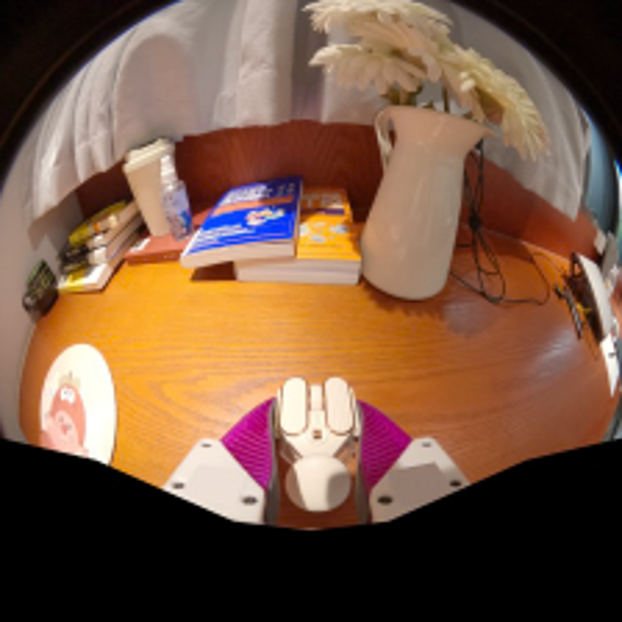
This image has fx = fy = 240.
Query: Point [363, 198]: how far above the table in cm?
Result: 2.5
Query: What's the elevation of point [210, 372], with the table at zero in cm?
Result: 0.0
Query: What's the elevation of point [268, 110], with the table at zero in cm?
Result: 19.9
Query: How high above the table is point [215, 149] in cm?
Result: 13.3
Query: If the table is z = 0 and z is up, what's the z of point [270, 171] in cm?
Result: 7.6
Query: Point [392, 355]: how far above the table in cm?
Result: 0.0
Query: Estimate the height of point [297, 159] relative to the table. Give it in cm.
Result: 9.8
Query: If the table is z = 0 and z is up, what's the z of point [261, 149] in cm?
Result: 12.1
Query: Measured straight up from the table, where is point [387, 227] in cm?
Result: 7.9
